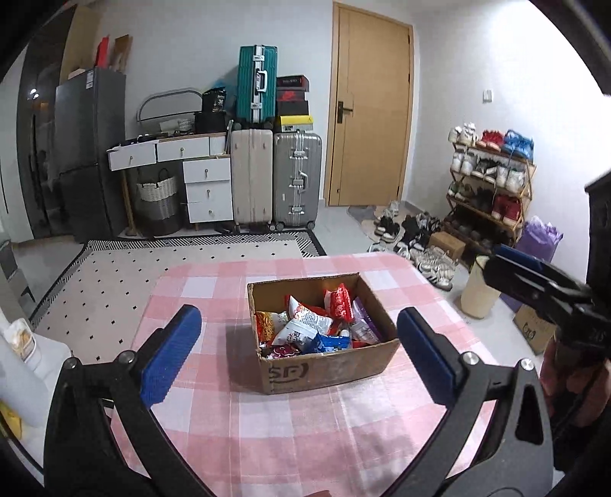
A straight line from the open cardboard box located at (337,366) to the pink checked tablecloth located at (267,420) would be 12.9 cm long.
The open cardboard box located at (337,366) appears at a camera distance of 27.6 cm.
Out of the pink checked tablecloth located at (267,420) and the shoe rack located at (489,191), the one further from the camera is the shoe rack.
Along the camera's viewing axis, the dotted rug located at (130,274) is 118.3 cm out.
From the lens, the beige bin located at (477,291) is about 94.3 cm away.
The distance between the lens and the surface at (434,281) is 123.6 cm.
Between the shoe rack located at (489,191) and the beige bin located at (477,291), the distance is 79.6 cm.
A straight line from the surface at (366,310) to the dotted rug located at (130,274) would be 142.1 cm long.
